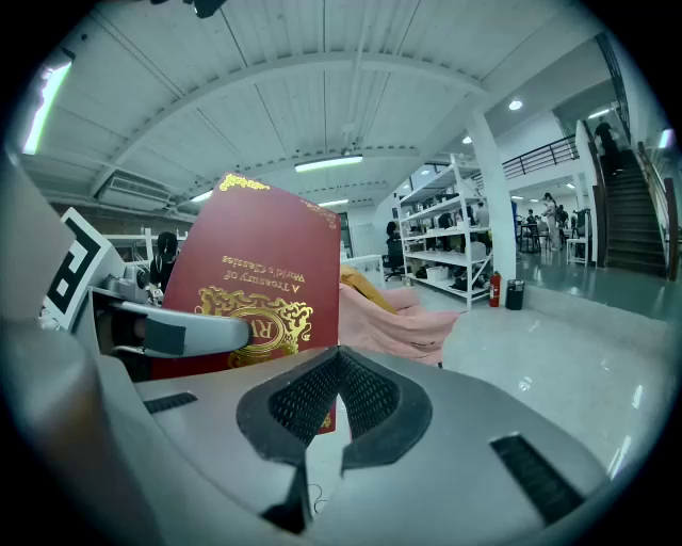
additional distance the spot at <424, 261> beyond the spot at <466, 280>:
0.97 m
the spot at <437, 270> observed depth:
2.16 m
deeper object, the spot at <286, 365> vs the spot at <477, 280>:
the spot at <477, 280>
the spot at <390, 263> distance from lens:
3.39 m
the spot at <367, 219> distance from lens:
4.29 m
